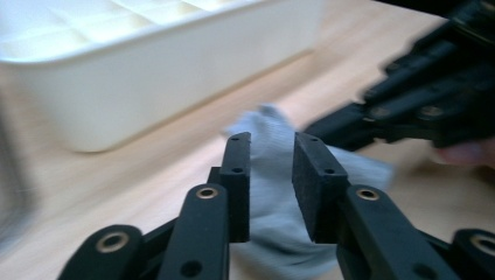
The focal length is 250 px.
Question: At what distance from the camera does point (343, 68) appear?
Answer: 11.1 in.

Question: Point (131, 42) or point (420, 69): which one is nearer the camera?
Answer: point (420, 69)

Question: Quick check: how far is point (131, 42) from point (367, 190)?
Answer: It's about 5.8 in.

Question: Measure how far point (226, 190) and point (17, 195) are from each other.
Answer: 6.2 in

